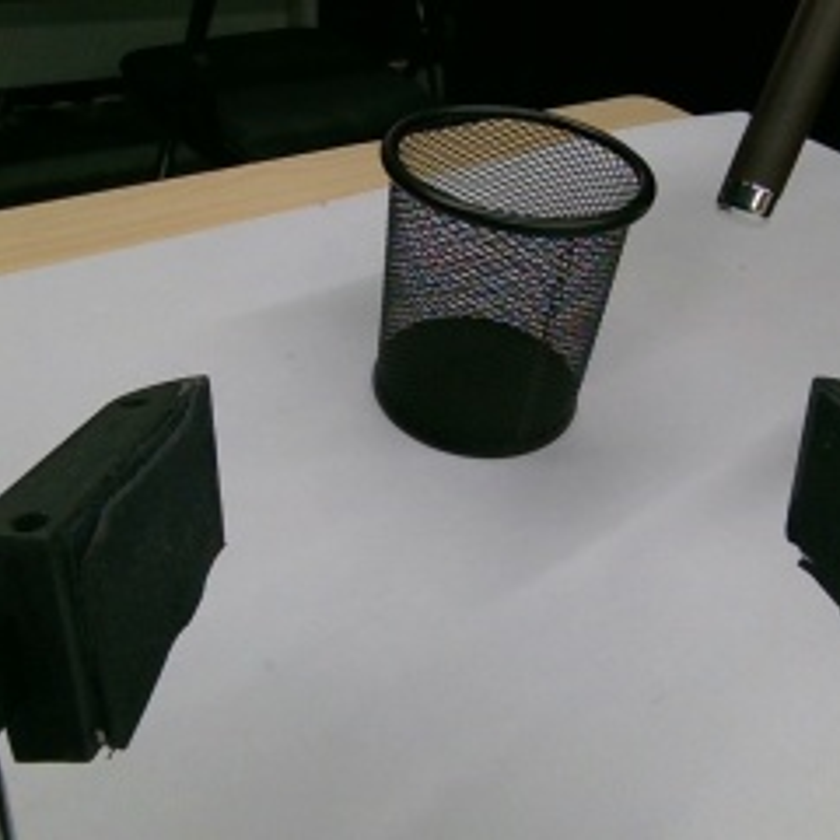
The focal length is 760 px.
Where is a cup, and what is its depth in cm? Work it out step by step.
Location: (523, 190)
Edge pixels: (508, 454), (519, 111)
Apparent size = sqrt((519 - 508)**2 + (454 - 111)**2) = 343 px
True size ~ 12.6 cm
Depth = focal length * true size / apparent size = 760 * 12.6 / 343 = 27.9 cm
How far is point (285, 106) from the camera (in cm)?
104.5
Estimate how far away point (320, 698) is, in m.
0.207
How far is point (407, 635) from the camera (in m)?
0.225
